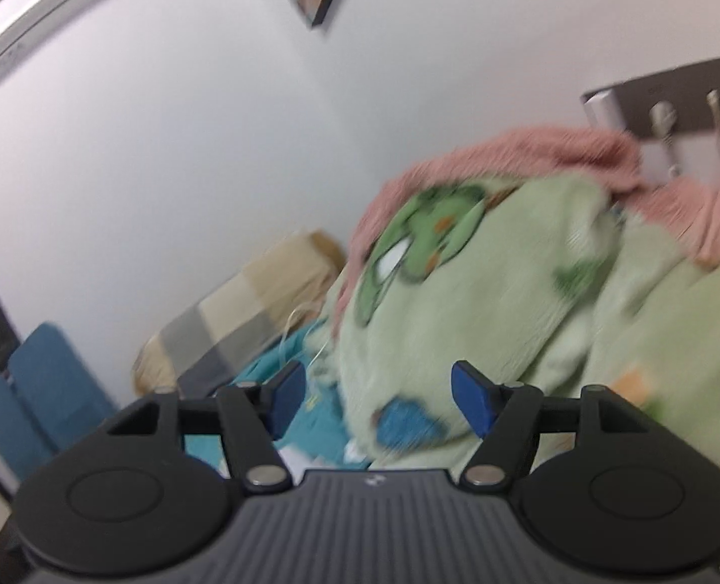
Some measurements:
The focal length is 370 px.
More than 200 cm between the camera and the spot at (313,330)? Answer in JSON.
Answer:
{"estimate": false}
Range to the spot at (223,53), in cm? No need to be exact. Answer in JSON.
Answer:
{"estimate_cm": 114}
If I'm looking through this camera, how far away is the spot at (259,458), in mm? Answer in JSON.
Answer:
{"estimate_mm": 63}
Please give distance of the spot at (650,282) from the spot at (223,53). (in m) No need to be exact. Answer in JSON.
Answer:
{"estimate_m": 1.48}
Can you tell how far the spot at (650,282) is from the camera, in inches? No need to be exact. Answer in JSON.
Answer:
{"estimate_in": 7}
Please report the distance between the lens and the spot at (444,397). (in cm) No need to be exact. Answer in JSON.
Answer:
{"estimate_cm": 24}
